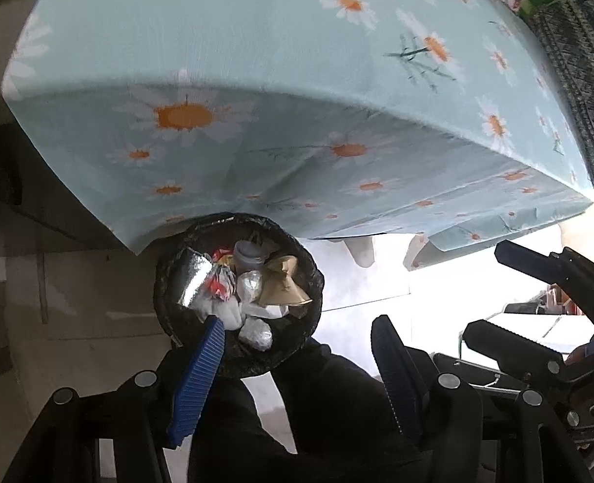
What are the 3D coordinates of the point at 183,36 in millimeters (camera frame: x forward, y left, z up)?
(93, 45, 81)

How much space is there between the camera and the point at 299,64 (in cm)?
11.4

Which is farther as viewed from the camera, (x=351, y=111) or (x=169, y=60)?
(x=351, y=111)

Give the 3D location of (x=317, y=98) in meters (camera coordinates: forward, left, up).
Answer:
(0.119, -0.008, 0.061)

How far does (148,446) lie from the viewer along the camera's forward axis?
0.053m

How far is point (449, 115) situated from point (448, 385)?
0.502 ft

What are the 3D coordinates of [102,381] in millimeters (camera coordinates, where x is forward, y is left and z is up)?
(723, 608, -432)

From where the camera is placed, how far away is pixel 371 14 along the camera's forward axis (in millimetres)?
140

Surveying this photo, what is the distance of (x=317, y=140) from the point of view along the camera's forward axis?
16.7 cm

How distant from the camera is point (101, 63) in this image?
79 mm

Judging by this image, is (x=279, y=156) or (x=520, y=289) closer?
(x=279, y=156)

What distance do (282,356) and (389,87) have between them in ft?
1.364

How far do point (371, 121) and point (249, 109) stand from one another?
0.206ft

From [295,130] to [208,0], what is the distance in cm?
8.1

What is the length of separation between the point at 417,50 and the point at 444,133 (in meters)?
0.058

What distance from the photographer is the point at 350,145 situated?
17.6 centimetres

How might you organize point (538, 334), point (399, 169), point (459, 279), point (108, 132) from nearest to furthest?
1. point (108, 132)
2. point (399, 169)
3. point (538, 334)
4. point (459, 279)

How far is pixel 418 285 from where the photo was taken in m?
1.285

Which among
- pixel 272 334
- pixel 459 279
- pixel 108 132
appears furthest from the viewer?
pixel 459 279

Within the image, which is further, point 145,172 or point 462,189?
point 462,189

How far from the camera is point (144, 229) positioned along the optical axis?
1.182 ft

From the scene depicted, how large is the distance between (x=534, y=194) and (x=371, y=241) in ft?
2.846

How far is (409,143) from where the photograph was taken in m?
0.174
